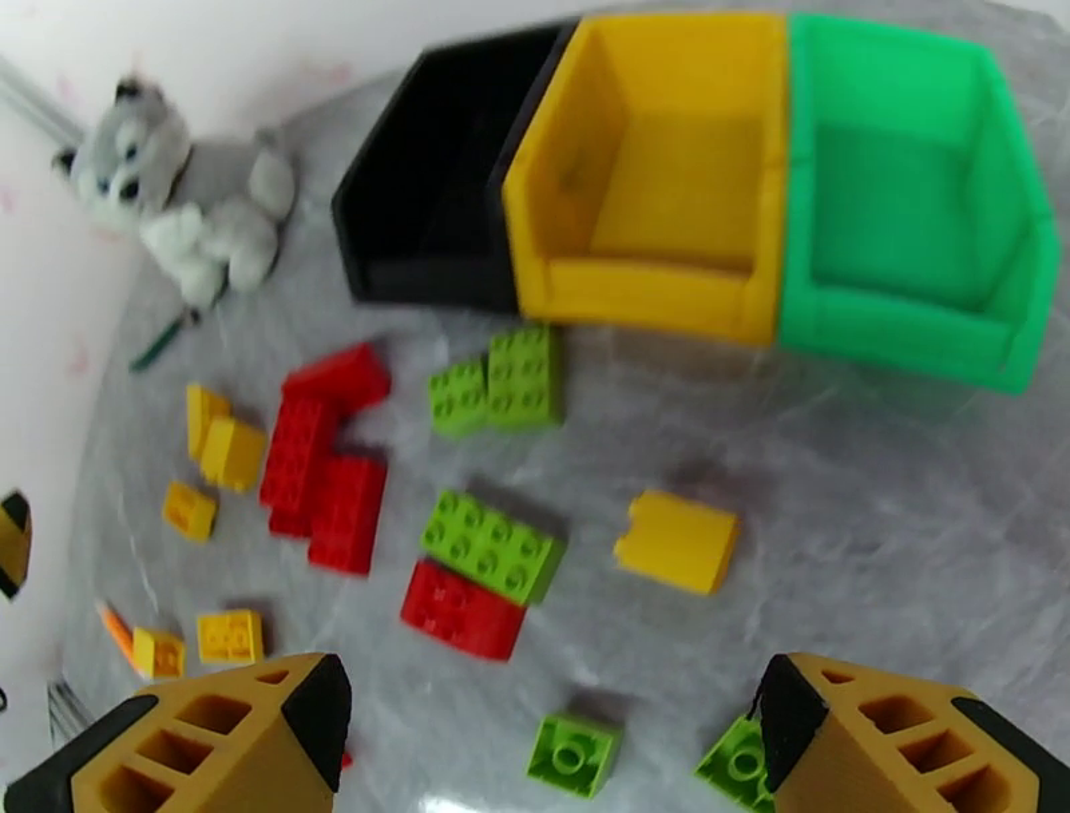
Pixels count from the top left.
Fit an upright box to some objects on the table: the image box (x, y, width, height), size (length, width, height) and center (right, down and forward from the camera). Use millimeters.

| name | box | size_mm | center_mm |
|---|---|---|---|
| red toy brick | [400, 559, 126, 103] | [55, 33, 24] | [-34, 96, 252] |
| green toy brick | [428, 360, 59, 77] | [32, 31, 22] | [-36, -2, 291] |
| red toy brick | [308, 456, 79, 120] | [62, 34, 21] | [-102, 60, 298] |
| yellow plastic bin | [503, 13, 283, 332] | [186, 120, 79] | [68, -124, 258] |
| red toy brick | [282, 344, 109, 72] | [61, 29, 36] | [-116, -10, 323] |

